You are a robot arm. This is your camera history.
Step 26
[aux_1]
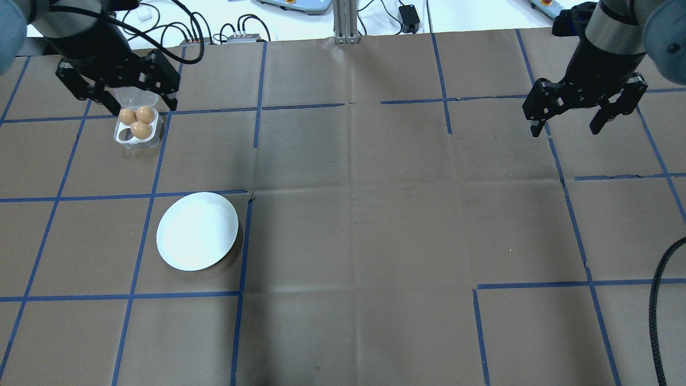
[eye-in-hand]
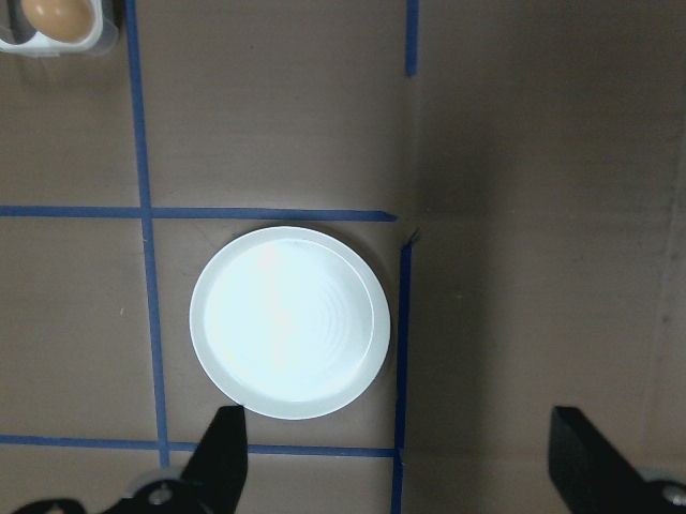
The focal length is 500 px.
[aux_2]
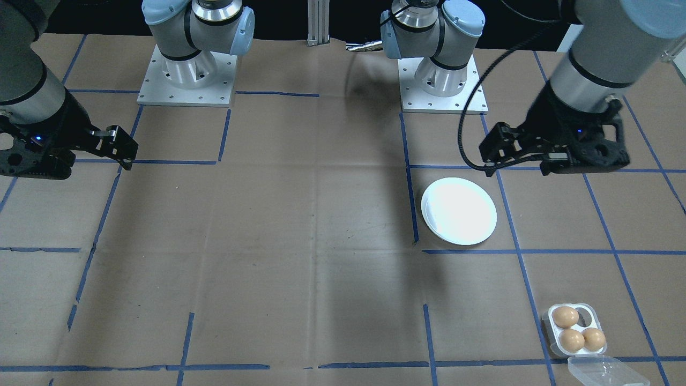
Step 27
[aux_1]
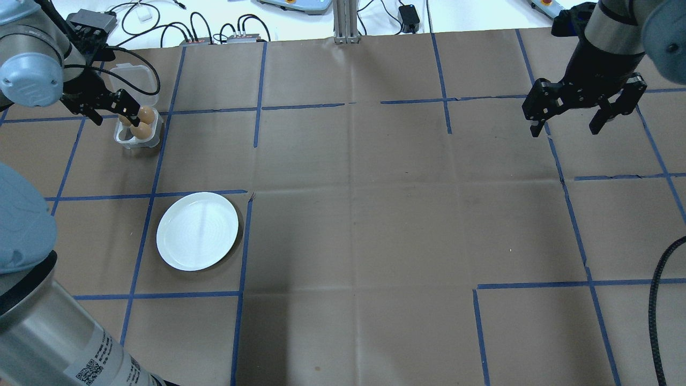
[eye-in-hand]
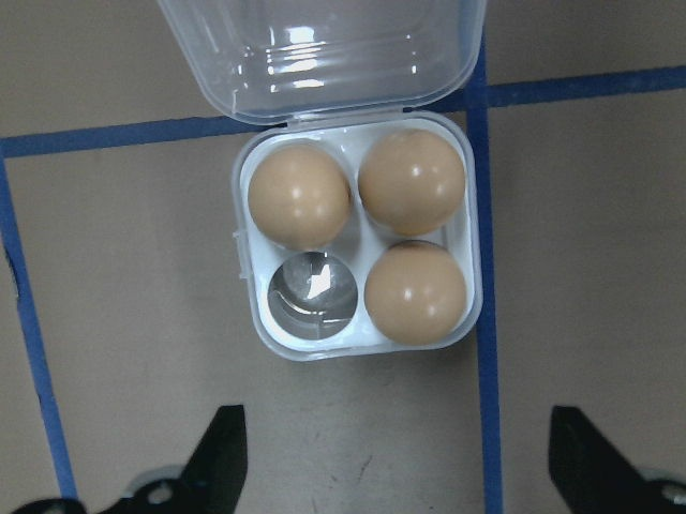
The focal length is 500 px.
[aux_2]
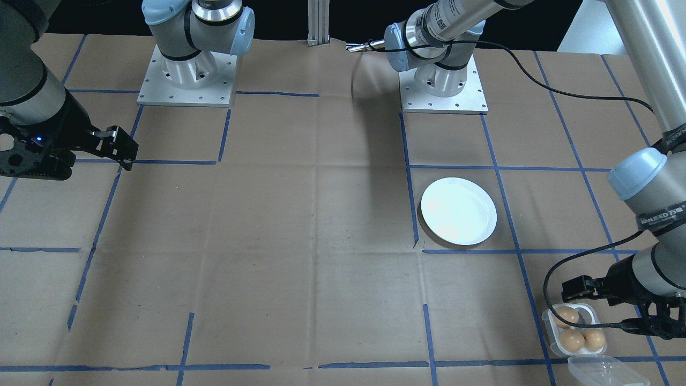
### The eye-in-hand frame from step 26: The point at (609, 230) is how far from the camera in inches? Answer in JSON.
{"value_in": 17.4}

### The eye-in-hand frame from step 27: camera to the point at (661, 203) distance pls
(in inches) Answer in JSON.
{"value_in": 9.5}

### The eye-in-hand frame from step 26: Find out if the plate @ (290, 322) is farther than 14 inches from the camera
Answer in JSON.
{"value": true}

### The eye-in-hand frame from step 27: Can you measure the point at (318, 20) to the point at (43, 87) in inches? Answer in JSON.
{"value_in": 5.4}

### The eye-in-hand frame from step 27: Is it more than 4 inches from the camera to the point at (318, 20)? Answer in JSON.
{"value": true}

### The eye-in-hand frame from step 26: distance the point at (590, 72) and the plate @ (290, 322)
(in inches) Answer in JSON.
{"value_in": 13.4}

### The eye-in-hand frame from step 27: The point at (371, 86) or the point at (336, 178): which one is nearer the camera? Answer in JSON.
{"value": "point at (336, 178)"}

